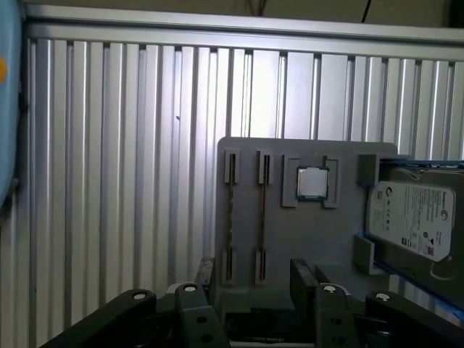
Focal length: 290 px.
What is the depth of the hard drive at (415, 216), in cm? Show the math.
Real size ≈ 10.6 cm
Edge pixels: (415, 161), (415, 283)
Size in the image = 283 - 161 = 122 px
Depth = focal length · real size / size in the image = 290 · 10.6 / 122 = 25.2 cm
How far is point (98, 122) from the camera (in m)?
0.319
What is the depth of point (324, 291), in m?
0.108
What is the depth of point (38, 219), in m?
0.323
